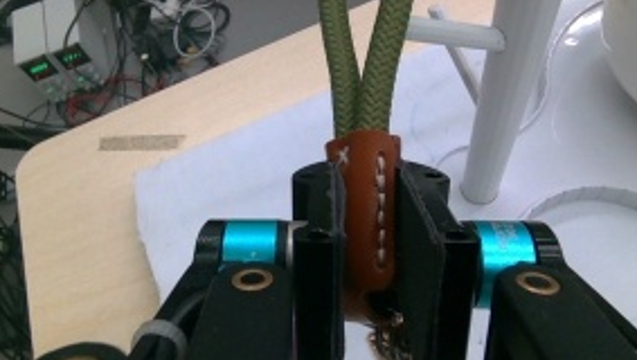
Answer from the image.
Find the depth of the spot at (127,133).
about 37.5 centimeters
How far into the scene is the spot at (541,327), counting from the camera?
about 6.2 centimeters
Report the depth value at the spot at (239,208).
about 30.6 centimeters
